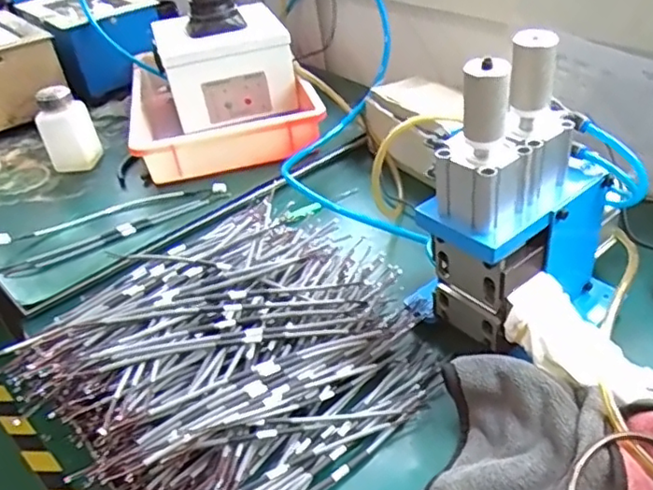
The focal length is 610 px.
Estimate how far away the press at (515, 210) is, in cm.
50.7
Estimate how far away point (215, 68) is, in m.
0.855
